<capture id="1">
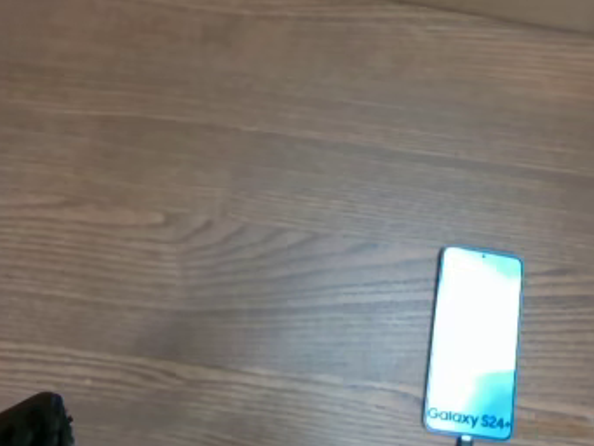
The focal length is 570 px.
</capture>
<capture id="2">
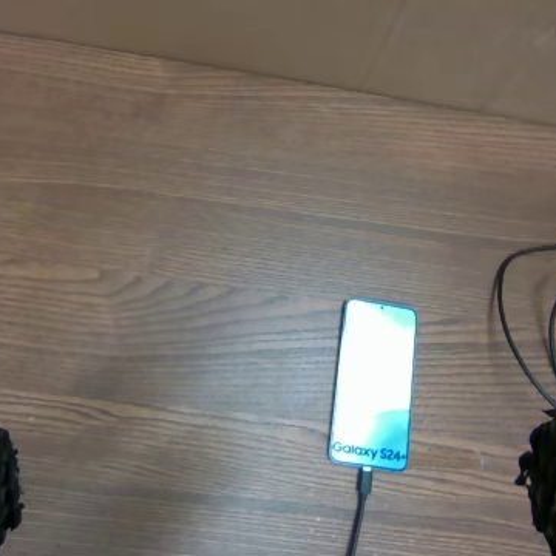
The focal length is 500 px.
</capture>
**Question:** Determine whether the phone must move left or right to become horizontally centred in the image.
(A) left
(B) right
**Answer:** (A) left

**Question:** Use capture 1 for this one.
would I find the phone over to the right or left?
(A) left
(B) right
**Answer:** (B) right

